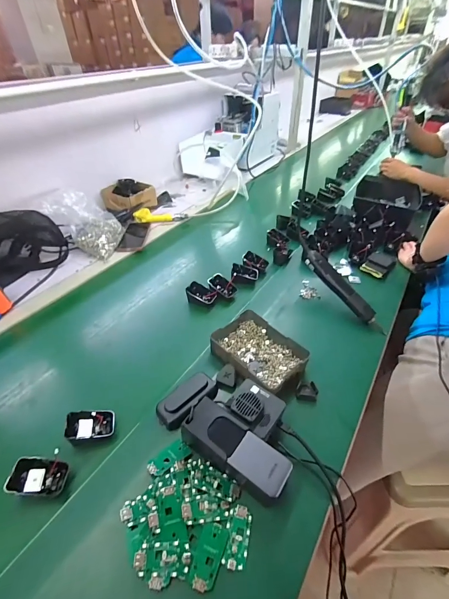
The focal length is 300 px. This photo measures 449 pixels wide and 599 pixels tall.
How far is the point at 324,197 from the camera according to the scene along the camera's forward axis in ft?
3.87

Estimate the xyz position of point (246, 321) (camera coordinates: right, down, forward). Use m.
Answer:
(0.047, 0.046, 0.632)

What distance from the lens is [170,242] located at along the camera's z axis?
99.5 centimetres

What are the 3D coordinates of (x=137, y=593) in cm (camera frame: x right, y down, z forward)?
(-9.6, 32.7, 33.4)

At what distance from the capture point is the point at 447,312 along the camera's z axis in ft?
2.08

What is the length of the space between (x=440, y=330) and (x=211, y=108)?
1.37 m

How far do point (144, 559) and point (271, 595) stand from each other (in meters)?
0.15

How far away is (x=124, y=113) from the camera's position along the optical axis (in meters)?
1.33

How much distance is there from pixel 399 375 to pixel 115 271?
2.538ft

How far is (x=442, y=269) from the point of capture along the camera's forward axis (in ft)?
2.46

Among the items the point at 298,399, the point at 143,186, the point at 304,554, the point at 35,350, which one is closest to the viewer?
the point at 304,554

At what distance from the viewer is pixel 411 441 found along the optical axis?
587 millimetres

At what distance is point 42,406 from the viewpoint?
2.661 feet

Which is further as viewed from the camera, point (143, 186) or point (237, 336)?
point (143, 186)

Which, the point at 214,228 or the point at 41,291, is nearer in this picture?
the point at 41,291

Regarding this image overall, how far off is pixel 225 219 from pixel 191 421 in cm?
86.7

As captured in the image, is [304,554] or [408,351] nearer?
[304,554]

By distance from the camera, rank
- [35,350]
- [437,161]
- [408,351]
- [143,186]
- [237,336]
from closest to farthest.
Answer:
[237,336] < [408,351] < [35,350] < [143,186] < [437,161]

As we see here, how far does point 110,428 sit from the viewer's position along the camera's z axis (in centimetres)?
48.0

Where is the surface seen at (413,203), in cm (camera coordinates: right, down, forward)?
(66.8, -34.0, 106.2)

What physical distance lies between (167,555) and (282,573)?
13.7 cm

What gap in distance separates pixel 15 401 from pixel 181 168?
107.0 centimetres

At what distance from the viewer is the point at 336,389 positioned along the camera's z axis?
671 millimetres
